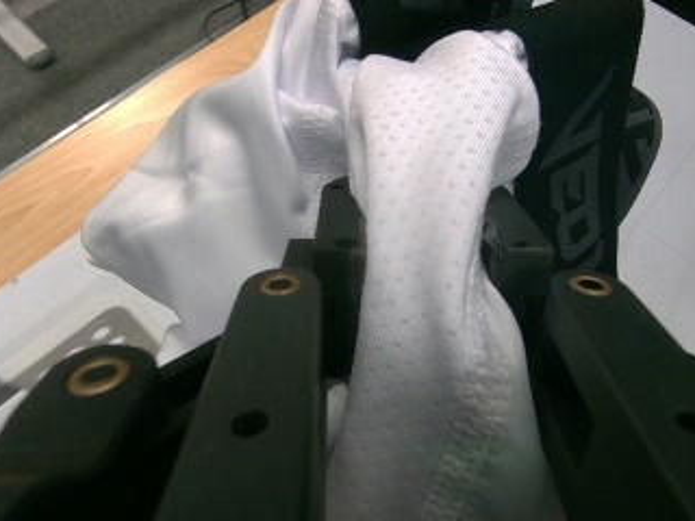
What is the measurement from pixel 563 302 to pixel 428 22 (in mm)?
83

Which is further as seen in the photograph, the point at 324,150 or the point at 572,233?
the point at 572,233

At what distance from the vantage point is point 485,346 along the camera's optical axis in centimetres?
7.7

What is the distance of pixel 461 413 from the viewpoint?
7.5cm

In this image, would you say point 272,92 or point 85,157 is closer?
point 272,92

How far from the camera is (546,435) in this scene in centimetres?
7.4

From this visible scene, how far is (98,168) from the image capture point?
410 mm

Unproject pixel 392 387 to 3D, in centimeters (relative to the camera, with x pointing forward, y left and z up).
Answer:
(7.8, -0.8, -2.1)

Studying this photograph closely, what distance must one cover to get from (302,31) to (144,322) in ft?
0.92

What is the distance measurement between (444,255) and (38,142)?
1.44 meters

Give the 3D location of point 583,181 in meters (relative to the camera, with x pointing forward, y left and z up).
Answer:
(0.136, -0.070, 0.024)

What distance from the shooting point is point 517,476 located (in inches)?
2.89

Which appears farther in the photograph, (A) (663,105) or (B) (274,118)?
(A) (663,105)

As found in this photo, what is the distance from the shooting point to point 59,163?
0.41 m

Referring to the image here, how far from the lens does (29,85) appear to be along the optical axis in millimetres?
1313

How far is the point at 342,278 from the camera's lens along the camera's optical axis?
0.08m

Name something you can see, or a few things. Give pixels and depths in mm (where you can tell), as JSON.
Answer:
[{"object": "white cloth", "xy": [428, 140], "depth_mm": 86}, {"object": "black band bearing grey lettering", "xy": [583, 140]}]

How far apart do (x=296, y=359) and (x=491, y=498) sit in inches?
1.62
